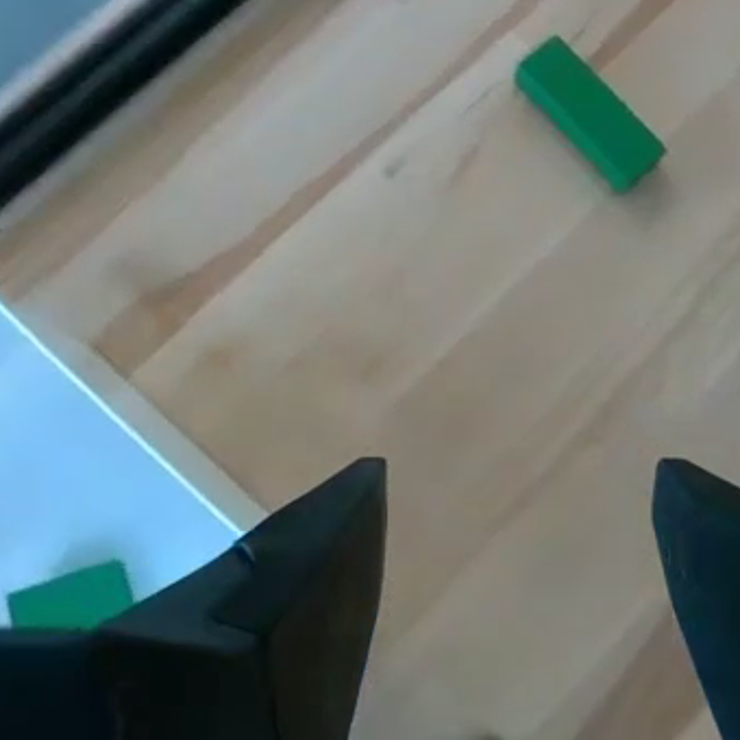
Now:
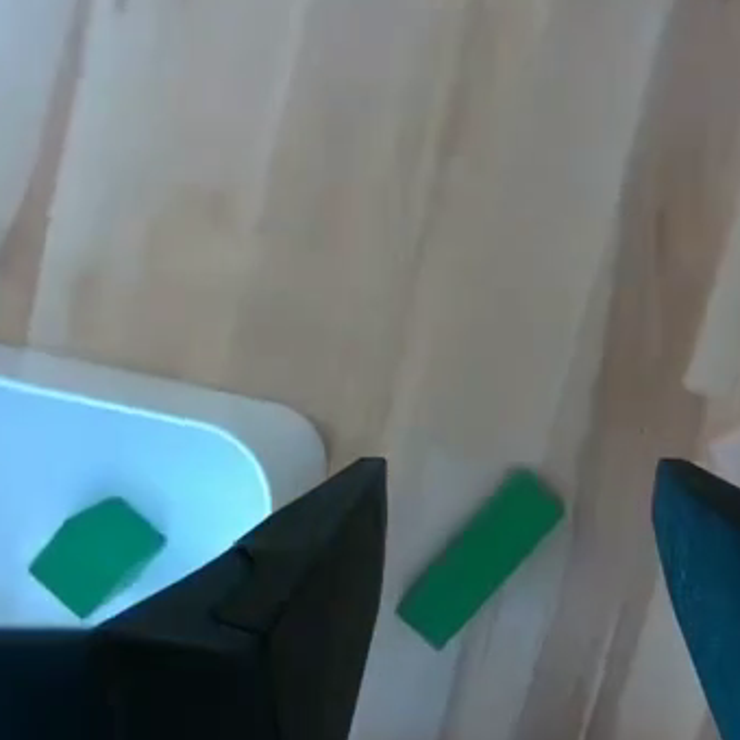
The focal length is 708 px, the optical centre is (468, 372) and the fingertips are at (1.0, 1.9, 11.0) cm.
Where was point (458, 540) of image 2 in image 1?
out of view
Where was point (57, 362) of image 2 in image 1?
[148, 409]
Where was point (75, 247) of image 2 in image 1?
[227, 325]
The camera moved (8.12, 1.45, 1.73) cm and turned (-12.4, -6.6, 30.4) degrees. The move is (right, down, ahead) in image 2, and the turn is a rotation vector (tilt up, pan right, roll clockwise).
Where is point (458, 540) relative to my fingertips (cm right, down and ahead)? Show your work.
Match in image 1: out of view, so can't triangulate
Estimated depth ≈ 27.3 cm
Right of the camera = (x - centre x) · depth / focal length = (458 - 468) · 27.3 / 708 = -0.4 cm
Down from the camera = (y - centre y) · depth / focal length = (540 - 372) · 27.3 / 708 = 6.5 cm
Offset = (right, down, depth) - fingertips = (-0.4, 6.5, 27.3) - (1.0, 1.9, 11.0) = (-1.4, 4.6, 16.3) cm
Would closing now pinch that exact spot? no
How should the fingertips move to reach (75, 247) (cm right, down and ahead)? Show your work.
Match in image 1: (227, 325)
Lens distortion: small
With the camera's turn undone = (227, 325) rotated by (12.4, 6.6, -30.4) degrees = (278, 286)
Shift in x = 278 - 75 = 203 px
Pixels from centre = 278 - 468 = -190 px
Depth = (focal length · move right - pixels from centre · move ahead) / shift = (708 · 8.12 - (-190) · 1.73) / 203 = (5748.96 - (-328.7)) / 203 = 6077.66 / 203 = 29.9 cm
Right of the camera ≈ -16.7 cm
Down from the camera ≈ -5.4 cm
Offset = (right, down, depth) - fingertips = (-16.7, -5.4, 29.9) - (1.0, 1.9, 11.0) = (-17.7, -7.3, 18.9) cm
Would closing now pinch that exact spot? no
